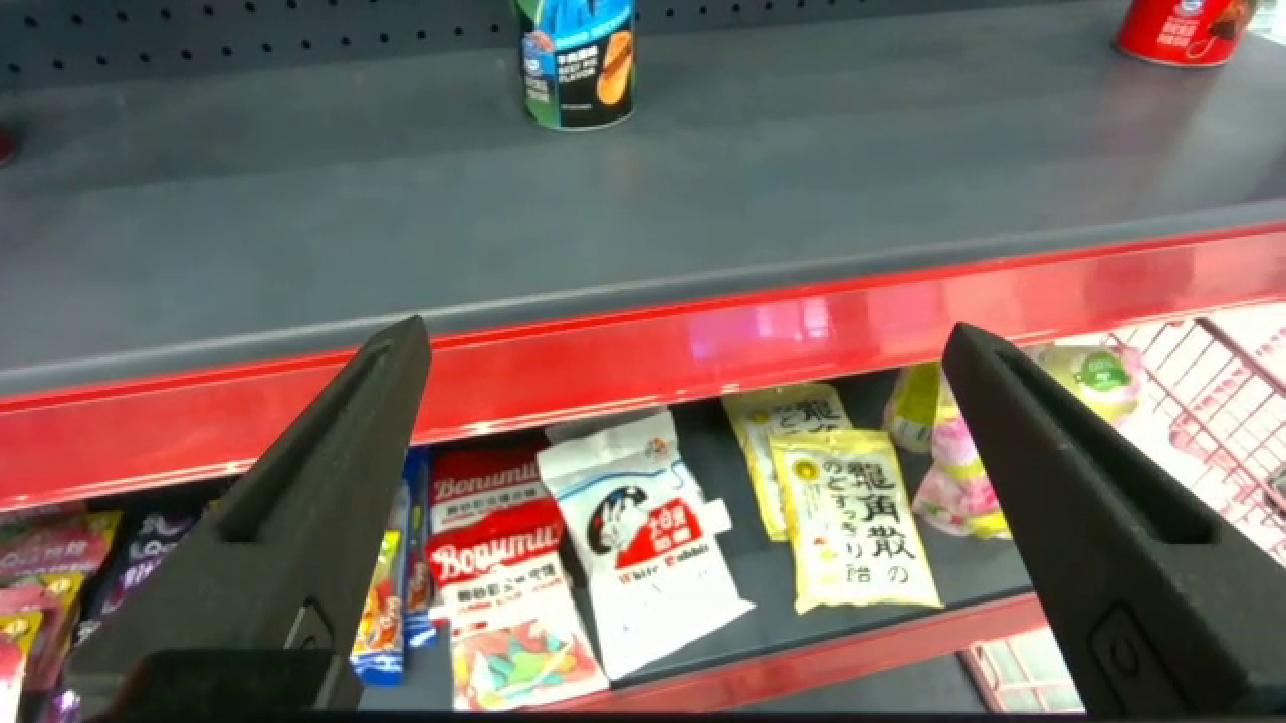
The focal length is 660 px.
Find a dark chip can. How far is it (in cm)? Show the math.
Position in the image: (577, 31)
Edge pixels: (521, 64), (633, 64)
Size in pixels = 633 - 521 = 112 px
Actual size ≈ 6.0 cm
Depth = focal length × actual size / size in pixels = 660 × 6.0 / 112 = 35.4 cm
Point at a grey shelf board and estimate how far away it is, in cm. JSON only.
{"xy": [248, 211], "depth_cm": 30.9}
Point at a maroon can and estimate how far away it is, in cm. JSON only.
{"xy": [1186, 33], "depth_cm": 41.7}
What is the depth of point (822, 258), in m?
0.272
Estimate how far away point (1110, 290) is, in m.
0.291
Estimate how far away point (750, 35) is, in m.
0.486
